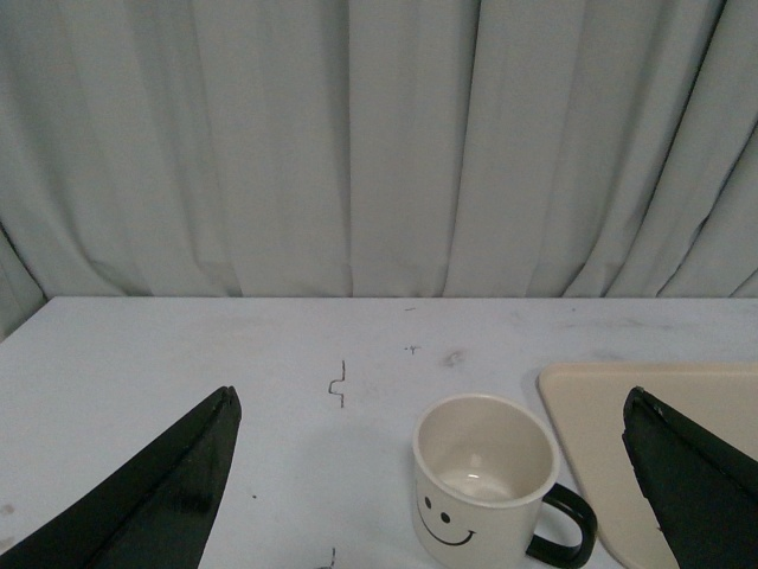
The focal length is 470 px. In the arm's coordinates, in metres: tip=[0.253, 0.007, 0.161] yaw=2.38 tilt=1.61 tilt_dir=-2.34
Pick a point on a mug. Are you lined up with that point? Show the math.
Mug: pixel (486, 480)
Where the gripper would land if it went straight down: below the image
Error right in the image ≈ 0.086 m
Error up in the image ≈ 0.190 m
Image right, in the arm's axes = (cos(yaw), sin(yaw)) = (cos(2.38), sin(2.38)) = (-0.724, 0.690)
Image up, in the arm's axes = (-sin(yaw), cos(yaw)) = (-0.690, -0.724)
Move = error right × image right + error up × image up = 0.086 × (-0.724, 0.690) + 0.190 × (-0.690, -0.724) = (-0.193, -0.078) m
New position = tip + move = (0.253, 0.007) + (-0.193, -0.078) = (0.060, -0.071) m
Distance to move = √((-0.193)² + (-0.078)²) = 0.208 m
Lined up (within 0.02 m)? 0.208 ≥ 0.02, so no
